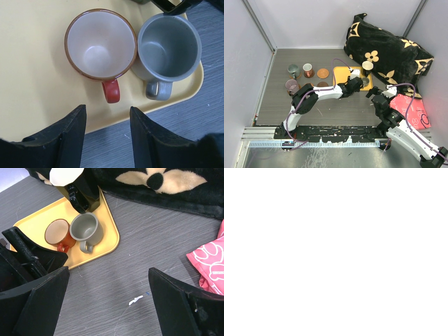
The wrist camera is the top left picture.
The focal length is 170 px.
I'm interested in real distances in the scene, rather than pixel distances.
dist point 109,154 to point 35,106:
10.2 centimetres
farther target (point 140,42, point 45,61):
point 45,61
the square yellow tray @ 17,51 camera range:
18.4 centimetres
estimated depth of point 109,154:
19.1 centimetres
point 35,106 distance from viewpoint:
18.1 centimetres
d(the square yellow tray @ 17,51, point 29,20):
3.8 centimetres
